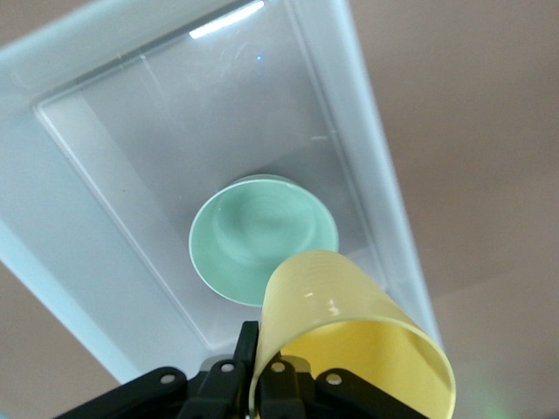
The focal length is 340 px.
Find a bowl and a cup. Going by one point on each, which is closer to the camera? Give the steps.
Bowl: pixel (262, 240), depth ≈ 31.7 cm
Cup: pixel (349, 340), depth ≈ 21.1 cm
Compare the depths: 21.1 < 31.7
Closer to the camera: cup
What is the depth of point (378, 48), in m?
0.252
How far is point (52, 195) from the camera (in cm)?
28.3
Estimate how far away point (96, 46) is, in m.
0.244
